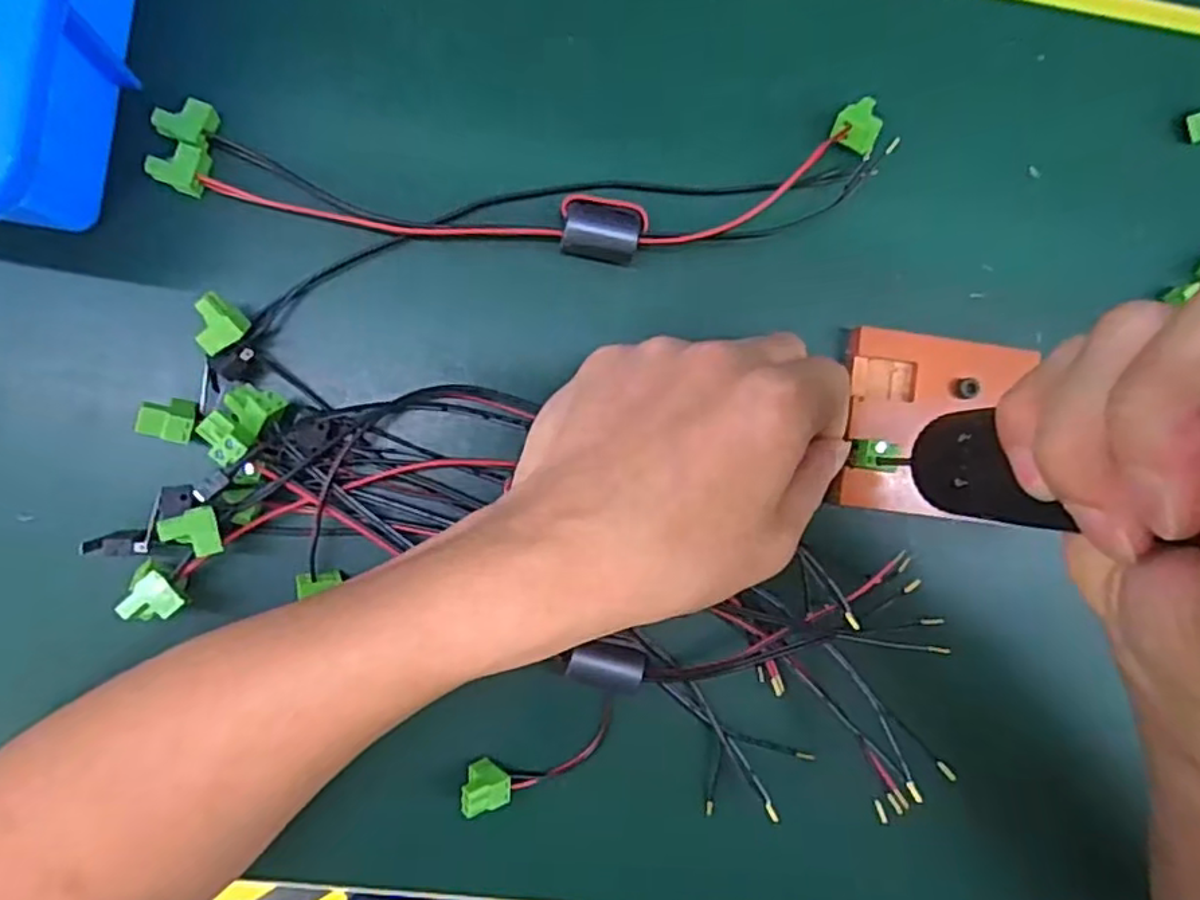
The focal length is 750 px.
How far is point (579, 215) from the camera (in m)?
0.281
